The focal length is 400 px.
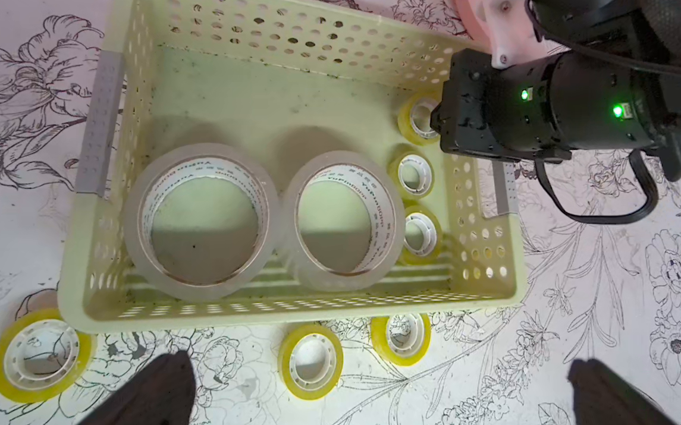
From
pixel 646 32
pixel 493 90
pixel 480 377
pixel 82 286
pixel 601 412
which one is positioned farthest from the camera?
pixel 480 377

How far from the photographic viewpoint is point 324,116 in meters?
0.364

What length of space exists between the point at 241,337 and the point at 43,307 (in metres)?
0.124

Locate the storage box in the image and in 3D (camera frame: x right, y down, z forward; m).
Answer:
(109,199), at (-0.132, -0.009, 0.249)

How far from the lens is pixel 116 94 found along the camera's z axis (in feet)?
0.793

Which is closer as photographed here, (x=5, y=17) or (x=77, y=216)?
(x=77, y=216)

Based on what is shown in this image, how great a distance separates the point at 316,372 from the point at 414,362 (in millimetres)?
78

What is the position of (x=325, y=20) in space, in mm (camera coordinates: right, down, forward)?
(-11, -143, 303)

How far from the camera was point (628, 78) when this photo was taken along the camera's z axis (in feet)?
0.513

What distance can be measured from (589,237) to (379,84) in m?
0.294

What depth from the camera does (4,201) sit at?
0.949 ft

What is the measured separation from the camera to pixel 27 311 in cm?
28.5

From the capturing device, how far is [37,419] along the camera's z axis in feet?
0.916

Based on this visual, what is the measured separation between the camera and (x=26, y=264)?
0.288 metres

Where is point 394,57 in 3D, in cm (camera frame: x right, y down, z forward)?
(4.9, -13.2, 34.4)

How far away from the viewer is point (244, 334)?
1.050 feet

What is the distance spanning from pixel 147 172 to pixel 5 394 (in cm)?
13.5

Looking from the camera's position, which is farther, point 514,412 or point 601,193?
point 601,193
